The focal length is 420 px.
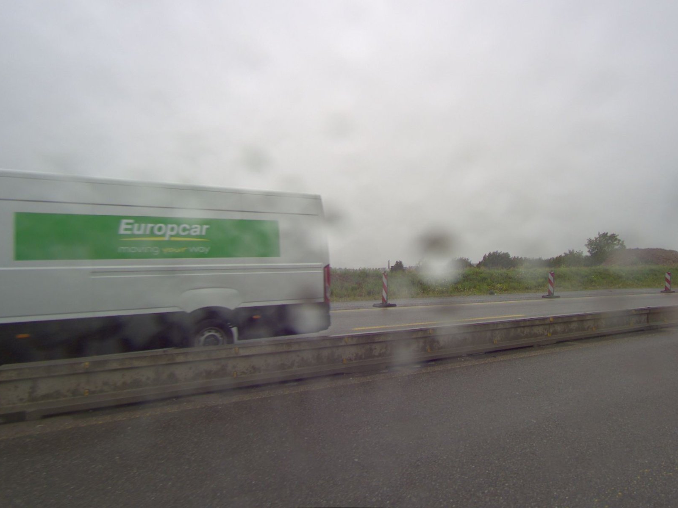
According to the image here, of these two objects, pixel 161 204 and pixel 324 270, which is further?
pixel 324 270

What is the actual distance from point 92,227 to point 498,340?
6453mm

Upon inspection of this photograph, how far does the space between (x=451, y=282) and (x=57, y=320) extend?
24497 mm

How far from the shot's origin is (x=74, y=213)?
5264 millimetres

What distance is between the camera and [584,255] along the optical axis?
1936cm

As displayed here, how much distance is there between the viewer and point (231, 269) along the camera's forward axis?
6.14 metres

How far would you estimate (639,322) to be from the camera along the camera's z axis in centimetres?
788

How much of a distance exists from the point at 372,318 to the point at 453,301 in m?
9.80

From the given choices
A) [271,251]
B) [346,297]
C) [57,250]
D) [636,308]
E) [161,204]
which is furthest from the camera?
[636,308]

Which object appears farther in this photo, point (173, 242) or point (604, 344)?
point (604, 344)

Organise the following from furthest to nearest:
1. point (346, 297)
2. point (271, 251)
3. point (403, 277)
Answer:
point (403, 277)
point (346, 297)
point (271, 251)

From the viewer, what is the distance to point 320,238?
22.7ft

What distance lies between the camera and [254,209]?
6.43 metres

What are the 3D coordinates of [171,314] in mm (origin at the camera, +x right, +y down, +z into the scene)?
(-2292, 797, 5738)

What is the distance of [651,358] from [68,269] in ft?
31.6

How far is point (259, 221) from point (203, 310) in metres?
1.52

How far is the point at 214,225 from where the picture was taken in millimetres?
6069

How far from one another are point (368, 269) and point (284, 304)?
164cm

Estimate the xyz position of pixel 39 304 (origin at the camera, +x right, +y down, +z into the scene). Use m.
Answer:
(-3.56, 0.58, 4.99)

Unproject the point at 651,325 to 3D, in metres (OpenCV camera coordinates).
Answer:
(5.90, 1.29, 7.79)

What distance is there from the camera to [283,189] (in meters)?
6.73

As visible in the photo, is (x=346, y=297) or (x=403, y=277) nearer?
(x=346, y=297)

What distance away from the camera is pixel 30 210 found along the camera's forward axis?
198 inches
